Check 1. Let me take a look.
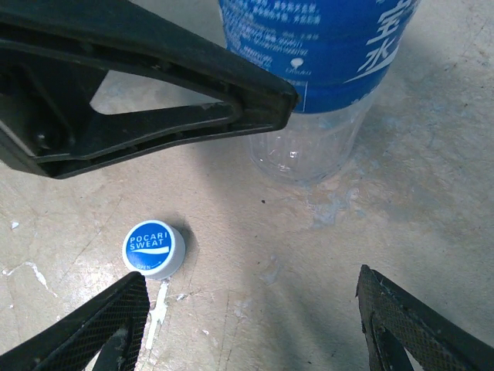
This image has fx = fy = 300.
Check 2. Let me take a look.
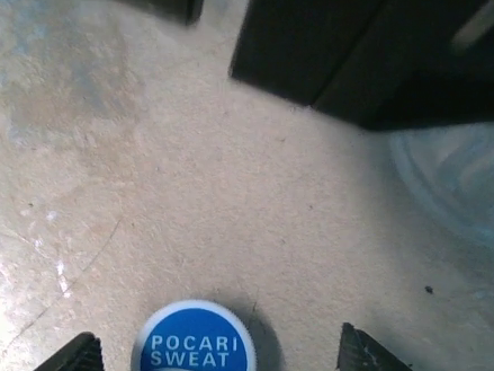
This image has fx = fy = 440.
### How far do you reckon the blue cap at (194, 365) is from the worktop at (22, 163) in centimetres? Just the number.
7.9

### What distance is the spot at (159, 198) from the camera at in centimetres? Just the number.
12.7

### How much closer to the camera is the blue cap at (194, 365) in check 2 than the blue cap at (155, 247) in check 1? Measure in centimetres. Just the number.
5.6

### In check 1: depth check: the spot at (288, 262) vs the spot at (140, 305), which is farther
spot at (288, 262)

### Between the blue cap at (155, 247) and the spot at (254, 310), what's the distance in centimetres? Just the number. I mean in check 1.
6.0

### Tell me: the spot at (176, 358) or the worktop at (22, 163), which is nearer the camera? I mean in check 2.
spot at (176, 358)

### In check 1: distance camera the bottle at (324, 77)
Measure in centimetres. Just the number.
8.7

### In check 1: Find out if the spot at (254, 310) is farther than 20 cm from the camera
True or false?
false

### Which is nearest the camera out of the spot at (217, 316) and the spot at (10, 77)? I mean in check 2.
spot at (217, 316)

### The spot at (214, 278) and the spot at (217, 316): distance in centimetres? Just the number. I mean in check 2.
1.8

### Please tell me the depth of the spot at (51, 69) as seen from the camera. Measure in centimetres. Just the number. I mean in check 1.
7.8

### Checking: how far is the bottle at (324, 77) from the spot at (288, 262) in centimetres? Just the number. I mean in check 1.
10.2

